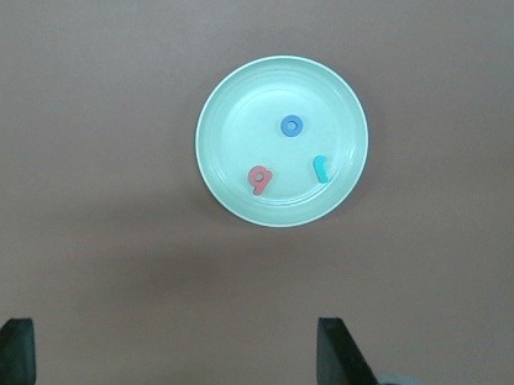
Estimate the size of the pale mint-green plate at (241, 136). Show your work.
Physical span ~ 19.6 cm
Edges: (195, 141), (367, 141)
Span in pixels = 367 - 195 = 172 px
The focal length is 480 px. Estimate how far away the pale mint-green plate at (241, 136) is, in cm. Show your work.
Distance = focal length * physical span / span in pixels = 480 * 19.6 / 172 = 54.7 cm
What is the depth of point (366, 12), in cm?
55.4
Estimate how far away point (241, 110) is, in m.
0.562
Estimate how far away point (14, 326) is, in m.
0.142
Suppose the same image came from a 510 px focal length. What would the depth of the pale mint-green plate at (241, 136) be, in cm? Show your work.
Distance = focal length * physical span / span in pixels = 510 * 19.6 / 172 = 58.1 cm
